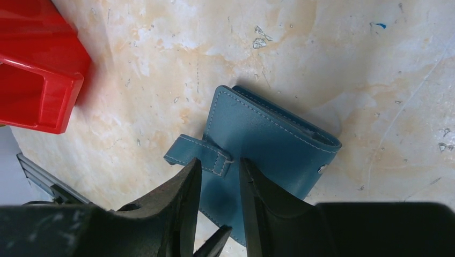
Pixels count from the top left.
Query: How far from the tips of my gripper is the red bin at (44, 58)?
Result: ~187 millimetres
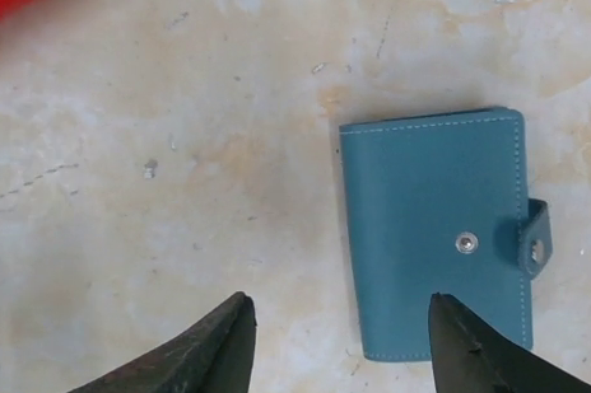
Query: How far from the tips of my gripper is the teal-blue card holder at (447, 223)?
Result: ~94 millimetres
